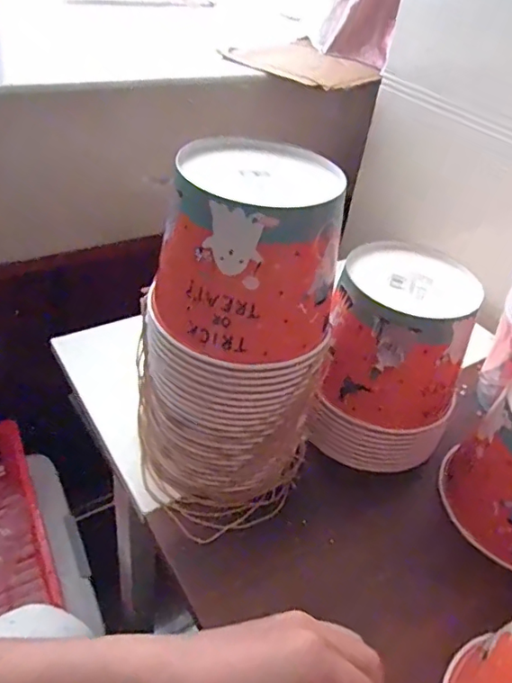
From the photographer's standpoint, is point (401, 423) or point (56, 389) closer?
point (401, 423)

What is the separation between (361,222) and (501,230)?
0.904 ft

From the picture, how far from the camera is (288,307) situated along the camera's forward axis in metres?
0.420

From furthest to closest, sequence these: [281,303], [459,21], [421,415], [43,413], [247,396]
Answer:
[43,413] → [459,21] → [421,415] → [247,396] → [281,303]

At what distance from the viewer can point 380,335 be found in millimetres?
506

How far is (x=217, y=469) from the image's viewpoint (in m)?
0.519

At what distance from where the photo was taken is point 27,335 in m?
0.899

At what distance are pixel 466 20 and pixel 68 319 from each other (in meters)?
0.802

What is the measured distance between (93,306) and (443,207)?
0.642 metres

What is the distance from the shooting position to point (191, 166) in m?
0.418

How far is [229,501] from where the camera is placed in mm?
534

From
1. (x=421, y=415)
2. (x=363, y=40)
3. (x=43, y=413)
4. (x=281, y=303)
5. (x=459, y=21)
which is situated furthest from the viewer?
(x=363, y=40)

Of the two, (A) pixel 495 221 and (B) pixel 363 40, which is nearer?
(A) pixel 495 221

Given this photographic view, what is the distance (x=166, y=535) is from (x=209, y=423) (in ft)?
0.382

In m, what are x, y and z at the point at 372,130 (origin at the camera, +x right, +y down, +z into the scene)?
(0.221, -0.402, 1.022)

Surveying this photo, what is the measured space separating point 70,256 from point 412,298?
1.982ft

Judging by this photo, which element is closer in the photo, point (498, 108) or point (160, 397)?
point (160, 397)

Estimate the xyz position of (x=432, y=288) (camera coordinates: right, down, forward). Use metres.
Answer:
(0.175, -0.053, 0.541)

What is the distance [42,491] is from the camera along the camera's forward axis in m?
1.001

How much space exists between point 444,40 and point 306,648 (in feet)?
3.033

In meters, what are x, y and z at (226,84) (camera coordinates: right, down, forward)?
(-0.053, -0.461, 0.949)

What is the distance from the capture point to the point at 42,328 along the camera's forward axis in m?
0.914

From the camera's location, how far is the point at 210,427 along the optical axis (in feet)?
1.645
